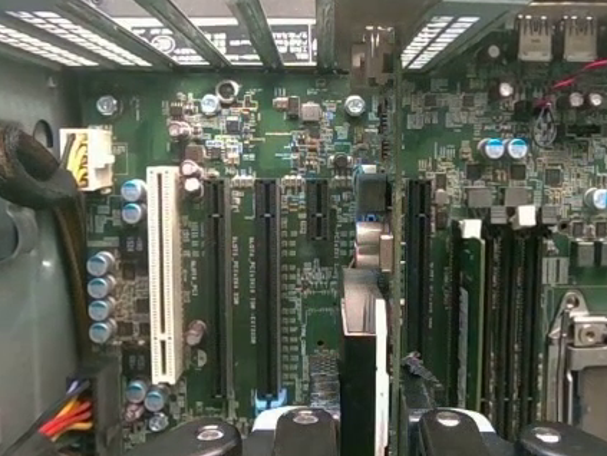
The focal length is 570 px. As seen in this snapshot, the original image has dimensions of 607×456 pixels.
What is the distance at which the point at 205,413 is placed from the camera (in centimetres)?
24.5

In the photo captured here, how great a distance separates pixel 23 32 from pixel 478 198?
0.557ft

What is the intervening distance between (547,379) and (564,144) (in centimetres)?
10.0

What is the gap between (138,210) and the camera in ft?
0.749

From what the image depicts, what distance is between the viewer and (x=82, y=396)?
0.220 metres

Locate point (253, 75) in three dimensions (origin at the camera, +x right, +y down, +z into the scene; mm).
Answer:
(-20, -62, 228)

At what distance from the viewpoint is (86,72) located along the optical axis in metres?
0.227

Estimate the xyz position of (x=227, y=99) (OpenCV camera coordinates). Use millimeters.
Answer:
(-31, -52, 229)

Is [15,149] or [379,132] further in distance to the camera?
[379,132]

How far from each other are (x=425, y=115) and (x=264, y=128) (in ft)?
0.216

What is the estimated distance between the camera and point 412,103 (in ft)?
0.745

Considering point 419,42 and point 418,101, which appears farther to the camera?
point 418,101

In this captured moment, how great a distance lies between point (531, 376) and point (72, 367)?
7.54 inches

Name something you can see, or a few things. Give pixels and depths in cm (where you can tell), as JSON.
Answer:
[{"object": "green motherboard", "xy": [313, 135], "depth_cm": 23.0}, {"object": "gpu", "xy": [363, 352]}]

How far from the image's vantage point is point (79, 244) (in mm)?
232

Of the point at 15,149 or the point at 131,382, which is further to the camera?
the point at 131,382

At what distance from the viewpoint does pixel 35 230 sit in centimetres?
20.7

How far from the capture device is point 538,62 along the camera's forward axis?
0.218 metres
